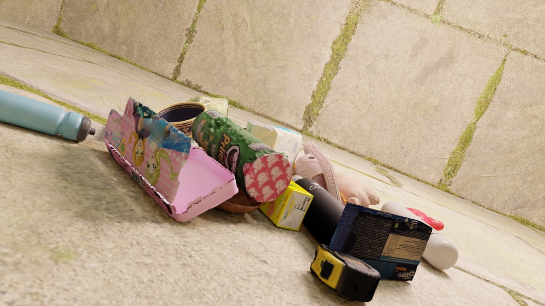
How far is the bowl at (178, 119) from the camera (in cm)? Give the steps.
Edge pixels: (157, 112), (191, 131)
Actual size parallel to the image plane ≈ 8.3 cm
Apparent size = √((191 − 157)² + (131 − 112)²) = 39 px
Focal length ≈ 390 px
Distance = focal length × actual size ÷ apparent size = 390 × 8.3 ÷ 39 = 83.0 cm
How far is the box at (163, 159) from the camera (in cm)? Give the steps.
Edge pixels: (110, 110), (220, 204)
Actual size parallel to the image plane ≈ 18.2 cm
Apparent size = √((220 − 110)² + (204 − 110)²) = 145 px
Distance = focal length × actual size ÷ apparent size = 390 × 18.2 ÷ 145 = 49.0 cm
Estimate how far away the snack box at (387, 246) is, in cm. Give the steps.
Edge pixels: (337, 225), (421, 257)
Actual size parallel to the image plane ≈ 11.4 cm
Apparent size = √((421 − 337)² + (257 − 225)²) = 90 px
Distance = focal length × actual size ÷ apparent size = 390 × 11.4 ÷ 90 = 49.4 cm
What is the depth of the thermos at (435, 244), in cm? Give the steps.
Edge pixels: (382, 206), (454, 265)
Actual size parallel to the image plane ≈ 17.5 cm
Apparent size = √((454 − 382)² + (265 − 206)²) = 93 px
Distance = focal length × actual size ÷ apparent size = 390 × 17.5 ÷ 93 = 73.4 cm
